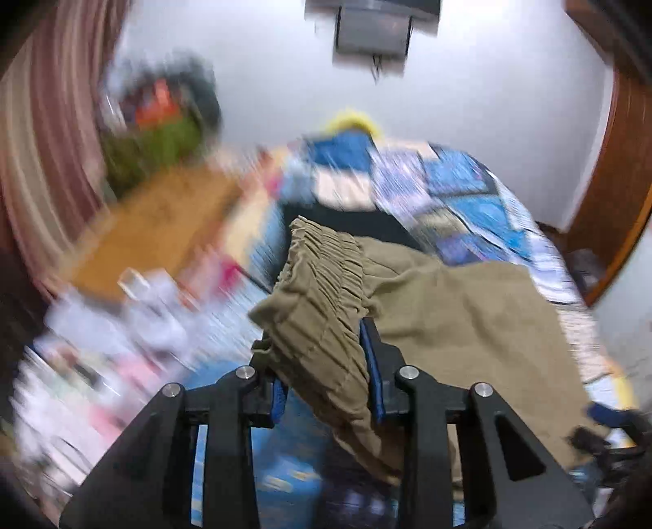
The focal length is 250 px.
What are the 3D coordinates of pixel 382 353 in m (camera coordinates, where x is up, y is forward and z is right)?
(-0.033, 0.086, 0.020)

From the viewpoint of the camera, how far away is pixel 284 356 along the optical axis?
0.265 feet

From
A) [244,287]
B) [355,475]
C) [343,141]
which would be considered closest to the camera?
[355,475]

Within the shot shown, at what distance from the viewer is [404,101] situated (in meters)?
1.215

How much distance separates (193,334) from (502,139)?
1.936 metres

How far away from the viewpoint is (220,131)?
1388mm

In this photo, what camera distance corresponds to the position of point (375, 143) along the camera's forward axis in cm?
75.5

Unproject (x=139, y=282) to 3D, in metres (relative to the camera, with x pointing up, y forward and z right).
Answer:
(-0.033, 0.348, -0.327)

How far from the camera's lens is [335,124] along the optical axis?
135.8cm

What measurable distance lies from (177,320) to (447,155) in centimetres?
85.9

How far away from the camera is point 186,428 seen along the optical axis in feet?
0.182

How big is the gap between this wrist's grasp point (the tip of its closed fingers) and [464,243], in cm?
32.1

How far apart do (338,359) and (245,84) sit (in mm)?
1648

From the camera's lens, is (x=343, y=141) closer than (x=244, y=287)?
No

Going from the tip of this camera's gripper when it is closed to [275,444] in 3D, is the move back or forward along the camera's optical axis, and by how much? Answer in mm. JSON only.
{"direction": "forward", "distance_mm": 32}

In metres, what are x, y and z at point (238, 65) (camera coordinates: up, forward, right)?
(1.193, 1.090, -0.532)

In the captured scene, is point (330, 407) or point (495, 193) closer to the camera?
point (330, 407)

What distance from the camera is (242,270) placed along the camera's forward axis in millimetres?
373

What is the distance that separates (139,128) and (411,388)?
5.083ft

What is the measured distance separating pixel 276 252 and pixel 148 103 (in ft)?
4.563

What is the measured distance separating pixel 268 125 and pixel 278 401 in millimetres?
1623

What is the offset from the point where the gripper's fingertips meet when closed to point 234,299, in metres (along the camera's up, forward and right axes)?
(-0.019, 0.224, -0.139)

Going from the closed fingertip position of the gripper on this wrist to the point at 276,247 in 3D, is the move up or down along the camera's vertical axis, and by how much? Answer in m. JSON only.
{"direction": "up", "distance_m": 0.063}

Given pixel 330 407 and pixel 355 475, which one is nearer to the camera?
pixel 330 407

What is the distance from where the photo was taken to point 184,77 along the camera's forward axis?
3.153 ft

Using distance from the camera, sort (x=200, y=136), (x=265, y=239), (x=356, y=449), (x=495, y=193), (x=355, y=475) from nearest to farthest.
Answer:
(x=356, y=449) → (x=355, y=475) → (x=265, y=239) → (x=495, y=193) → (x=200, y=136)

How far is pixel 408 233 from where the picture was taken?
46.0 centimetres
